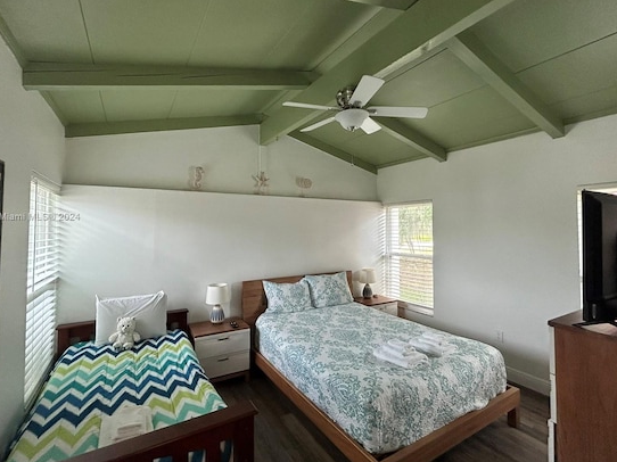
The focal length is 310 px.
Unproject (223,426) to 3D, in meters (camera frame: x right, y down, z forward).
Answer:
(-0.40, 0.90, 1.48)

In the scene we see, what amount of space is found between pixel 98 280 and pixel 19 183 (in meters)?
1.53

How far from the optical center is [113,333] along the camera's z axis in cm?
268

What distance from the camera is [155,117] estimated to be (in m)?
3.19

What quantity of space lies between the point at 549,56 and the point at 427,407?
249cm

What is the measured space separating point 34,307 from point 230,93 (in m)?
2.34

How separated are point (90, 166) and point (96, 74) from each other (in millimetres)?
1393

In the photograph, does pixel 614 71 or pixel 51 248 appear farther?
pixel 51 248

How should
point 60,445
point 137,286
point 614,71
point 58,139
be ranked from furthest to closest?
point 137,286 > point 58,139 > point 614,71 > point 60,445

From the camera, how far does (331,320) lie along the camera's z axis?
3313mm

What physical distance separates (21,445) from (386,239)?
4.31 metres

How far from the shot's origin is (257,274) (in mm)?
3822

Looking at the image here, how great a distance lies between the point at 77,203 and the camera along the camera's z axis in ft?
9.47

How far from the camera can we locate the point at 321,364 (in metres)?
2.36

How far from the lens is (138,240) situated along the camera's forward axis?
10.3ft

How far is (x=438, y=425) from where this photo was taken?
2103mm

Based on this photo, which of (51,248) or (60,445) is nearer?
(60,445)

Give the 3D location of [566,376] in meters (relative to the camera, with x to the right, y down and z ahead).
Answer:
(0.90, 0.51, 1.16)

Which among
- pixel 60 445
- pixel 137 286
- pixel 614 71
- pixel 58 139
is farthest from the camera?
pixel 137 286

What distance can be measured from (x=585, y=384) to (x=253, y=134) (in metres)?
3.66

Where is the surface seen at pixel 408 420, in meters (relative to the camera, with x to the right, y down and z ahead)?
(0.60, 1.14, 1.98)

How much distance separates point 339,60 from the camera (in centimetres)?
248
